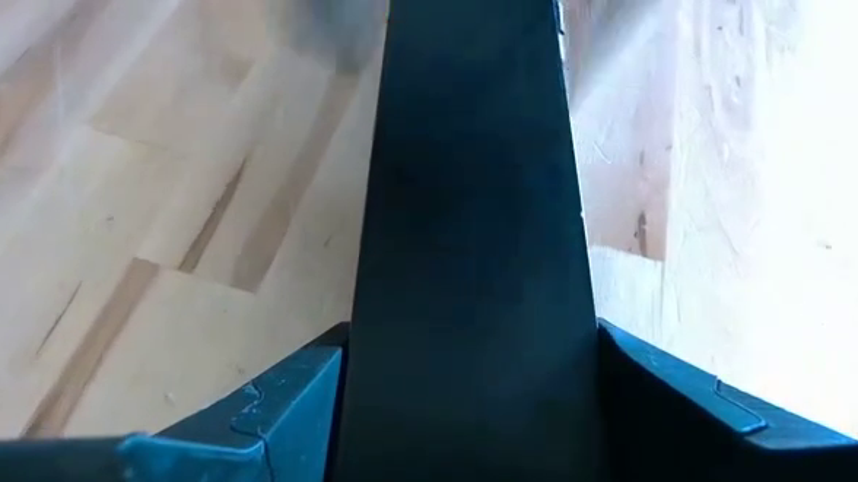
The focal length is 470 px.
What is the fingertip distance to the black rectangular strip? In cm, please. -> about 1.9 cm
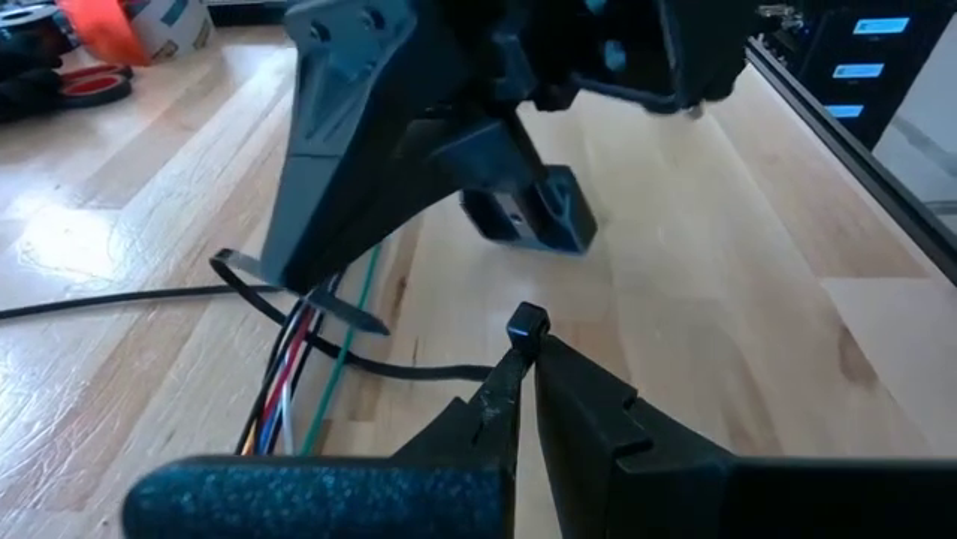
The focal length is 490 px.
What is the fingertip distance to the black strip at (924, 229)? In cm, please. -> about 23.3 cm
